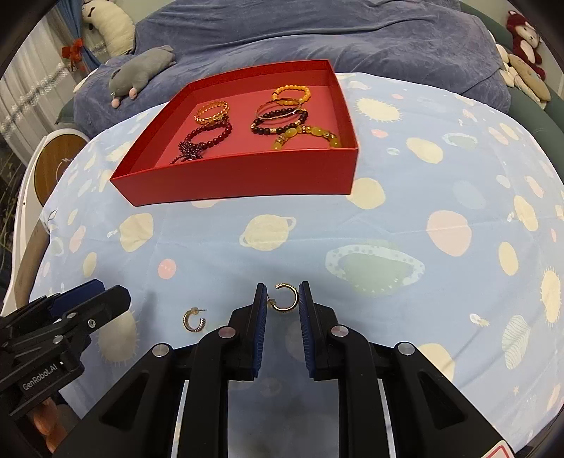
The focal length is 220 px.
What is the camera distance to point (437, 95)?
0.852ft

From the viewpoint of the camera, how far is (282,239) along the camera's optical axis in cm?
16.6

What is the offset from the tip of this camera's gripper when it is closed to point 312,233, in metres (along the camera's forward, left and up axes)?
(0.035, -0.021, 0.039)

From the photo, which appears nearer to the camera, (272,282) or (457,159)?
(272,282)

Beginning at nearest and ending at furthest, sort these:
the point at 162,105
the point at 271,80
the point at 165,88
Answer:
the point at 271,80
the point at 162,105
the point at 165,88

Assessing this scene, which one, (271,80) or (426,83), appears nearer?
(271,80)

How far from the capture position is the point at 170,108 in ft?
0.839

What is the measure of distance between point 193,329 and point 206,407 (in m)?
0.110

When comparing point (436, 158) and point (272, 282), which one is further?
point (436, 158)

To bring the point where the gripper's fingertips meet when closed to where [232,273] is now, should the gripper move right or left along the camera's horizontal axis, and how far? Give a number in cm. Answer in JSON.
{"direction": "left", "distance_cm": 3.9}

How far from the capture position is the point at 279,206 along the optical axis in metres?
0.181

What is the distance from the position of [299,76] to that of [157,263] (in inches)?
12.82

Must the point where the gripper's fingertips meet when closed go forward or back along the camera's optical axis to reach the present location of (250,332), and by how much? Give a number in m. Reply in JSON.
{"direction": "back", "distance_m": 0.048}

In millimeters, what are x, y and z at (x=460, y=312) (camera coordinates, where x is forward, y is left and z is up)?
(114, -129, -55)

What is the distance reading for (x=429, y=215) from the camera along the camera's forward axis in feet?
0.510

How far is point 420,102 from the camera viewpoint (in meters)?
0.248

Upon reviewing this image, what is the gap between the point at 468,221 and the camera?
0.145m

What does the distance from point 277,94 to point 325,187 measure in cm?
21.8

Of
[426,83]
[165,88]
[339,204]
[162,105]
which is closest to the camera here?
[339,204]

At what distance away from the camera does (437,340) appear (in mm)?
110

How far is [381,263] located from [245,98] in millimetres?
315

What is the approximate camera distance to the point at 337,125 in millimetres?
220

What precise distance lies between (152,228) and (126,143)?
0.910 ft

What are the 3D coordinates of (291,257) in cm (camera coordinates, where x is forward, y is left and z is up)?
(15.8, -0.6, -1.4)

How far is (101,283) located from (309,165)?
0.648 ft

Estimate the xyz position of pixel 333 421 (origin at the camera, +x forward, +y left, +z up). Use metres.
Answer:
(0.098, -0.031, -0.116)

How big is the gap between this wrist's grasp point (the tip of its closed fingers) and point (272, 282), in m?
0.024
